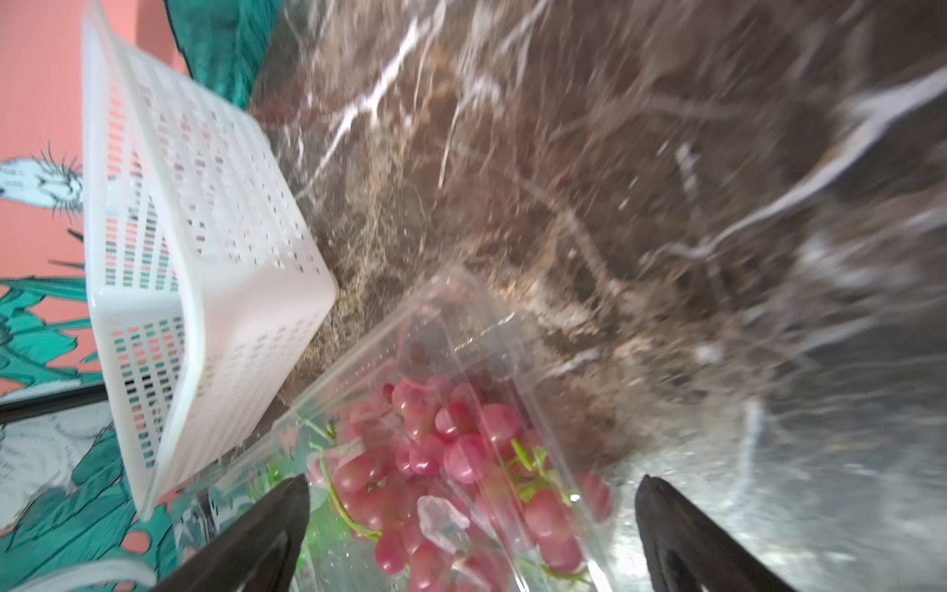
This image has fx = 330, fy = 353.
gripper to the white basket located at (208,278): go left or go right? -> Pretty sure it's left.
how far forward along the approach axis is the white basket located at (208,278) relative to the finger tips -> 0.089 m.
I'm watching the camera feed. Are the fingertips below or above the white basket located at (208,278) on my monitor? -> In the image, the fingertips are below the white basket located at (208,278).
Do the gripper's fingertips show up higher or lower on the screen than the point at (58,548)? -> In the picture, the gripper's fingertips appear higher than the point at (58,548).
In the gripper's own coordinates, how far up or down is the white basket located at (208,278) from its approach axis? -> Move 0.025 m up.
